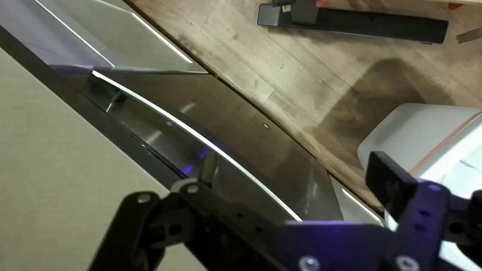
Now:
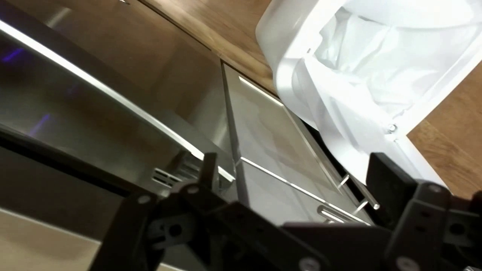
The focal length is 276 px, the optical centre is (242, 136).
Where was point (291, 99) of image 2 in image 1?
hidden
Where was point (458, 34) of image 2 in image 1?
out of view
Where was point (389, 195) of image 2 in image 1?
on the gripper
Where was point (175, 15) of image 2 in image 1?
[292, 129]
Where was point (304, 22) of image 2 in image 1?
hidden
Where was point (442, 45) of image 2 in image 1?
out of view
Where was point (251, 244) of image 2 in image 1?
on the gripper
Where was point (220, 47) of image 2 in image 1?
[324, 157]
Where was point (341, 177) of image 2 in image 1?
out of view
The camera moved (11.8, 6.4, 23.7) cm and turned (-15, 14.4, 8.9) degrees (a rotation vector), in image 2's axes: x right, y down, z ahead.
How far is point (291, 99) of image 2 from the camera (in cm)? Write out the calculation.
Match in image 1: hidden, so can't triangulate
Depth by eye ~ 49.7 cm
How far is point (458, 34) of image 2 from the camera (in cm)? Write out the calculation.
Match in image 1: out of view, so can't triangulate
Depth by eye ~ 52.8 cm
